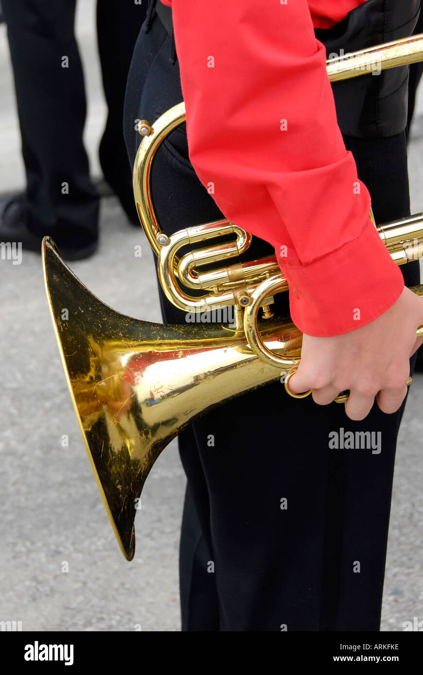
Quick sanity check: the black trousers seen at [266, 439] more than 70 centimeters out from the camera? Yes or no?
Yes.
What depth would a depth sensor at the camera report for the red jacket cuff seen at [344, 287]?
74.2 centimeters.
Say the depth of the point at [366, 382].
79.2 centimeters.
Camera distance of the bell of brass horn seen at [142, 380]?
88.6 centimeters.
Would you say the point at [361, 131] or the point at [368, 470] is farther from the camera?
The point at [368, 470].
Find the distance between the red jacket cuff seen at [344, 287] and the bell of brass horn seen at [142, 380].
22.3 centimeters.
